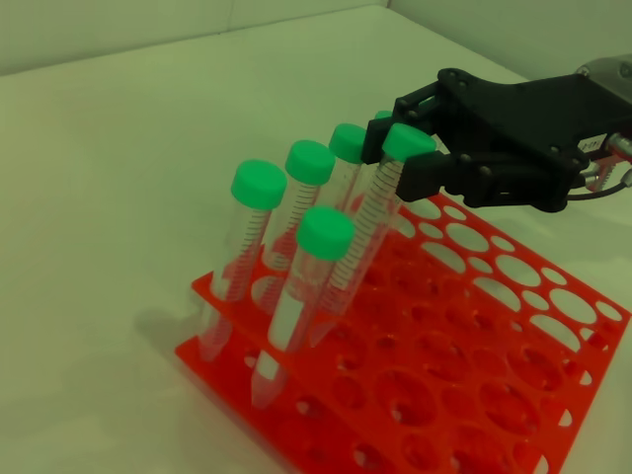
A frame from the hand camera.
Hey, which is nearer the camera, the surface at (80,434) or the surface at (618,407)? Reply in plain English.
Pretty sure it's the surface at (80,434).
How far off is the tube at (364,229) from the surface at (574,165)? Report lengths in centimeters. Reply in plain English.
Best guess: 9 centimeters.
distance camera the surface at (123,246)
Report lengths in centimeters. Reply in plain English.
35 centimeters from the camera.
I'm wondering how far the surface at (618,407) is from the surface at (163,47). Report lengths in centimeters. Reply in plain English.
Roughly 48 centimeters in a straight line.
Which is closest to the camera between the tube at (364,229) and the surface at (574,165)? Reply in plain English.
It looks like the surface at (574,165) is nearer.
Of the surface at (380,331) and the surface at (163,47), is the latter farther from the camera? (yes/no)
Yes.
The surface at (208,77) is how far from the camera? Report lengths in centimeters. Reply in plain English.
It's 55 centimeters away.
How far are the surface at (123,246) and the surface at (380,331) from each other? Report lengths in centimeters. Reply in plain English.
16 centimeters or so.
